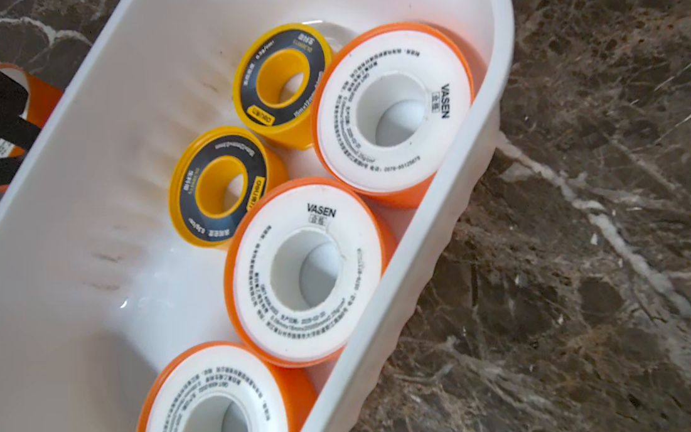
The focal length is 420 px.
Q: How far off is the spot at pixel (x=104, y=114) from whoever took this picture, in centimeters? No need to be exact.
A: 21 centimeters
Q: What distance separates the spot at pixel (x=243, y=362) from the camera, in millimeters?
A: 179 millimeters
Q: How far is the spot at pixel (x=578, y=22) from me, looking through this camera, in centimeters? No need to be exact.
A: 18 centimeters
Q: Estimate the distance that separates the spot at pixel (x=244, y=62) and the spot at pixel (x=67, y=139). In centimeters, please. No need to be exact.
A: 8 centimeters
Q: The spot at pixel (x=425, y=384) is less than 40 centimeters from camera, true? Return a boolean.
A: true
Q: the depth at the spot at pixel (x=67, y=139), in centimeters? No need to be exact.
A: 20 centimeters
